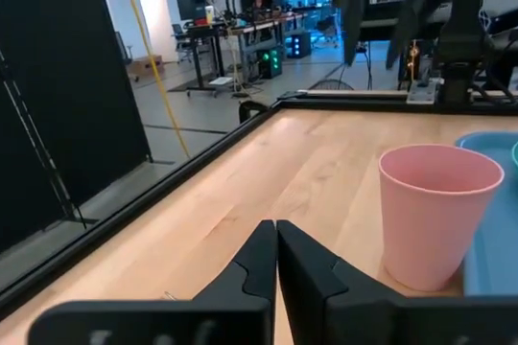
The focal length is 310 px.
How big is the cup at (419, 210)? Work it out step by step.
True span ≈ 11.9 cm
Endpoints: (388, 273), (452, 147)
Span in the image = sqrt((452 - 388)^2 + (273 - 147)^2) = 141 px
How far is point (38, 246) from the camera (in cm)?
175.8
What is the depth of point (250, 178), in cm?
46.7
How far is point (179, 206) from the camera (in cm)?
42.4
